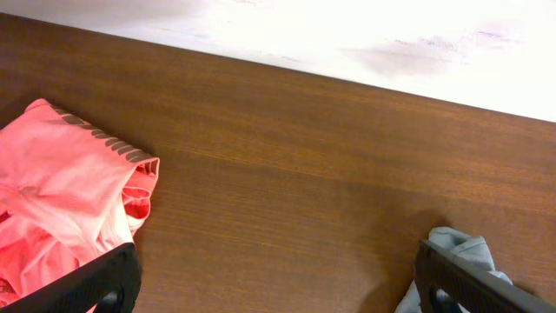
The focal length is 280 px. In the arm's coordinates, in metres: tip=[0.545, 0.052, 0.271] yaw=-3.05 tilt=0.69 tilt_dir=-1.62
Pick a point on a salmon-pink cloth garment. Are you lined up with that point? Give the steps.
Salmon-pink cloth garment: pixel (78, 177)
Spot straight below the gripper: (252, 229)
Gap right in the image ≈ -0.188 m
Gap up in the image ≈ 0.052 m
Image right, in the arm's axes = (cos(yaw), sin(yaw)) = (cos(-3.05), sin(-3.05)) = (-0.996, -0.091)
Image up, in the arm's axes = (-sin(yaw), cos(yaw)) = (0.091, -0.996)
Move = gap right × image right + gap up × image up = -0.188 × (-0.996, -0.091) + 0.052 × (0.091, -0.996) = (0.192, -0.035) m
Goal = tip + move = (0.545, 0.052) + (0.192, -0.035) = (0.737, 0.017) m
Length of the move = √(0.192² + (-0.035)²) = 0.195 m
Lined up (within 0.02 m)? 0.195 ≥ 0.02, so no
